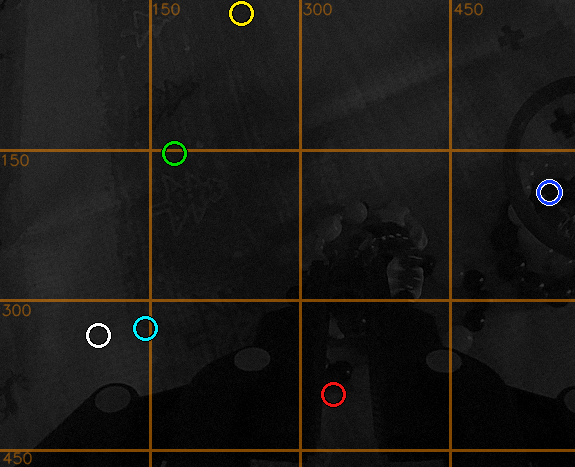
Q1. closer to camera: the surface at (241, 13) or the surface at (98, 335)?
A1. I'd say the surface at (98, 335).

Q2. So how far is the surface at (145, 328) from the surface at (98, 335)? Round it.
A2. Roughly 3 cm in a straight line.

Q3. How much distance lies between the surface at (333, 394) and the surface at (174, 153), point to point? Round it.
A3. Straight line: 14 cm.

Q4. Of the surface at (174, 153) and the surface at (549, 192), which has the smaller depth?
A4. It's the surface at (549, 192).

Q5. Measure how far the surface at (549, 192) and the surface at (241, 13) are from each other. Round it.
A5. Close to 21 cm.

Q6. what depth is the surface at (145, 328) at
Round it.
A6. Close to 21 cm.

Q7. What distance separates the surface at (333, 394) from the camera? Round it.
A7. Around 18 cm.

